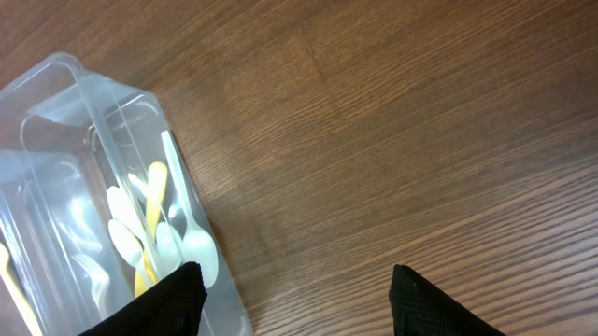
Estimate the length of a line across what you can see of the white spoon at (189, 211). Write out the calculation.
Physical span ≈ 16.5 cm
Opposite edges: (170, 133), (208, 287)
Apparent span = √((208 - 170)² + (287 - 133)²) = 159 px
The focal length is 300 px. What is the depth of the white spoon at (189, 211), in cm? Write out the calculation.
Distance = focal length × physical span / apparent span = 300 × 16.5 / 159 = 31.1 cm
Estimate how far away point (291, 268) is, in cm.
29.9
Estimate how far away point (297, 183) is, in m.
0.293
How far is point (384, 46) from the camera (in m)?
0.266
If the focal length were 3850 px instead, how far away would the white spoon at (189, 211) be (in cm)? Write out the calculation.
Distance = focal length × physical span / apparent span = 3850 × 16.5 / 159 = 399.5 cm
